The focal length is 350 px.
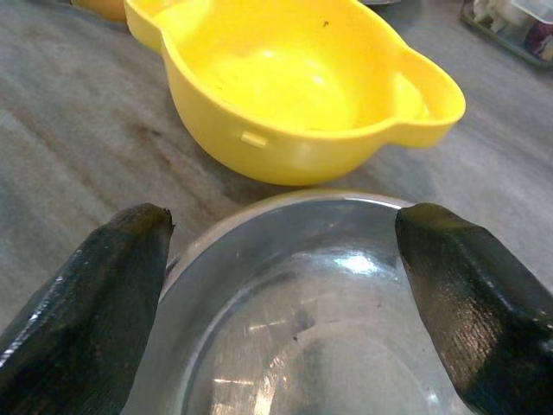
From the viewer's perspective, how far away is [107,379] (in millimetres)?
62

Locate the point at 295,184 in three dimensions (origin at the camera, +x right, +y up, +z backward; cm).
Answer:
(0.8, 0.7, -14.0)

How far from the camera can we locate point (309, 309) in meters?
0.13

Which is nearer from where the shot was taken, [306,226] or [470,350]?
[470,350]

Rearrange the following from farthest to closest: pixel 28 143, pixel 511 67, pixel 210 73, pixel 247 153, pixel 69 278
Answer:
pixel 511 67 > pixel 210 73 > pixel 28 143 > pixel 247 153 > pixel 69 278

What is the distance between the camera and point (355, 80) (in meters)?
0.18

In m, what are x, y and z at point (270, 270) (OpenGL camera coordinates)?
(-0.002, -0.025, -0.133)

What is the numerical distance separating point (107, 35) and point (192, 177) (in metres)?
0.10

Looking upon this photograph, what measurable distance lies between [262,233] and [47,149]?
96 mm

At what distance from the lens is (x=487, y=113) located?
213mm

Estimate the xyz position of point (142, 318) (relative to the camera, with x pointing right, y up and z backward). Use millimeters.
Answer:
(-28, -24, -74)

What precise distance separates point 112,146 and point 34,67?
0.198ft

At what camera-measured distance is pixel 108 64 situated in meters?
0.17

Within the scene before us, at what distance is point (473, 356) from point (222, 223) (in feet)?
0.28

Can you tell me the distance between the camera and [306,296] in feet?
0.43

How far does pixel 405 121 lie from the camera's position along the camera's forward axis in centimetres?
11.1

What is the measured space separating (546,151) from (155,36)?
0.22 m

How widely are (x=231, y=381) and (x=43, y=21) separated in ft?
0.65

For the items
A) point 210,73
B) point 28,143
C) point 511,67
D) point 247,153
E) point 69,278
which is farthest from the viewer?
point 511,67

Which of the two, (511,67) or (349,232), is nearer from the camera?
(349,232)

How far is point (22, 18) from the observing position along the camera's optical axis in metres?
0.18

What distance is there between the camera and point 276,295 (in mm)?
129
